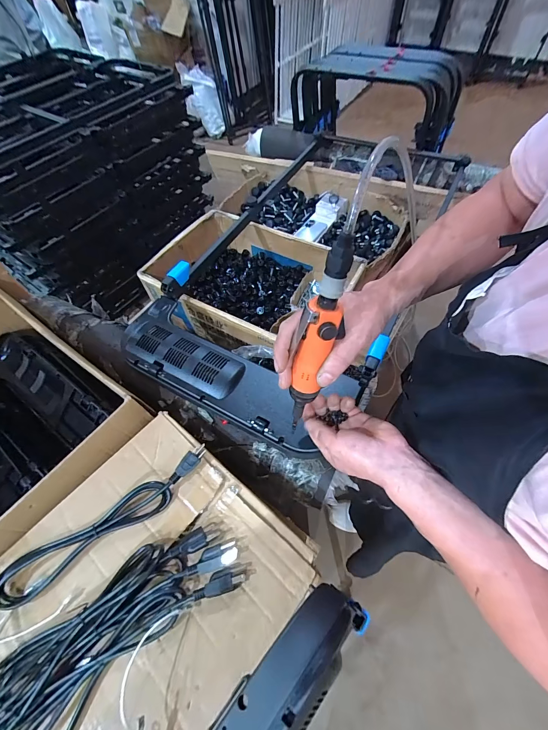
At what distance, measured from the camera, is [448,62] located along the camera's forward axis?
1.066 m

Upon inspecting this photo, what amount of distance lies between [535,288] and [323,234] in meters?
0.826

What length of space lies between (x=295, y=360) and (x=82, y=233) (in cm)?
151.4

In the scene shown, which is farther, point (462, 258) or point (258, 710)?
point (462, 258)

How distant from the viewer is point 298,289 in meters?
0.845

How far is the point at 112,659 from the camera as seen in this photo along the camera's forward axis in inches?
13.95

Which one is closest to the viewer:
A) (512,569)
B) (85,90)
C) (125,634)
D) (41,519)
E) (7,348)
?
(512,569)

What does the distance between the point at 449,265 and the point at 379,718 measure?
1356mm

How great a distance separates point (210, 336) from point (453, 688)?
4.494ft

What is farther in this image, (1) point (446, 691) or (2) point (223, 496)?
(1) point (446, 691)

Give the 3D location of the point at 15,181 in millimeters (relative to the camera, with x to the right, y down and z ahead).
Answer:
(-924, -658, 1064)

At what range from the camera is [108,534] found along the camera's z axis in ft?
1.400

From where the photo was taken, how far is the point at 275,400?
20.38 inches

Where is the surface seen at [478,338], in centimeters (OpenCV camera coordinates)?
(21.1, -2.7, 30.8)

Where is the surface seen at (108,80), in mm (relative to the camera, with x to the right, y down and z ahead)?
(-925, -1592, 1668)

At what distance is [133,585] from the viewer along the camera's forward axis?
389 millimetres

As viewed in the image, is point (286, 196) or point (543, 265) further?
point (286, 196)

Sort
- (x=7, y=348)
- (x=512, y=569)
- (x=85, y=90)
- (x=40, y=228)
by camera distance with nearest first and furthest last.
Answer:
(x=512, y=569) → (x=7, y=348) → (x=40, y=228) → (x=85, y=90)

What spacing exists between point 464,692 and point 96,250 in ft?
7.494

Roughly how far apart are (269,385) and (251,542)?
0.243 metres

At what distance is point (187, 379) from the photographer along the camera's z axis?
0.549m

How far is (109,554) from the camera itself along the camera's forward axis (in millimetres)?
419

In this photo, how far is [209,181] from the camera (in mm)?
1709
